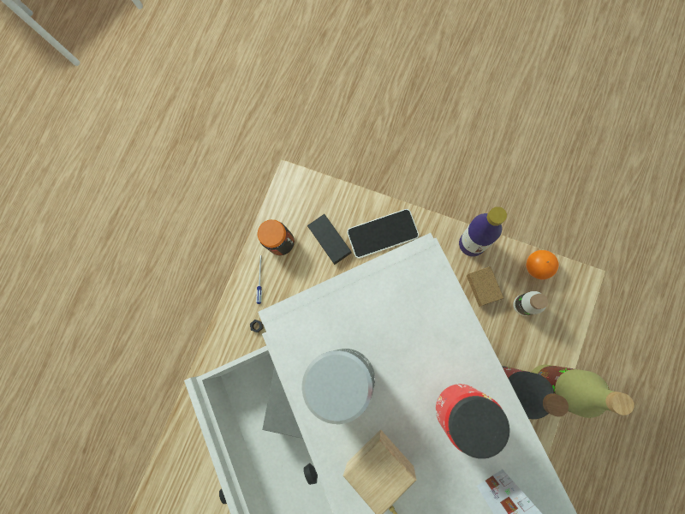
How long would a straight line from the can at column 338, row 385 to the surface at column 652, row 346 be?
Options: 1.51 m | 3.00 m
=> 1.51 m
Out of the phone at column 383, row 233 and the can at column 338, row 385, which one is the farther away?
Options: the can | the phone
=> the phone
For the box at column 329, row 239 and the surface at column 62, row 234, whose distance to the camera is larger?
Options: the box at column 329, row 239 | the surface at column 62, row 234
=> the surface at column 62, row 234
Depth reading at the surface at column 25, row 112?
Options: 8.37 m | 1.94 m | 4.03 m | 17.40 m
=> 1.94 m
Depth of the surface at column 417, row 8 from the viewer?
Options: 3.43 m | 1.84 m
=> 1.84 m
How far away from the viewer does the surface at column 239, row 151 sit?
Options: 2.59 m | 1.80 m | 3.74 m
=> 1.80 m
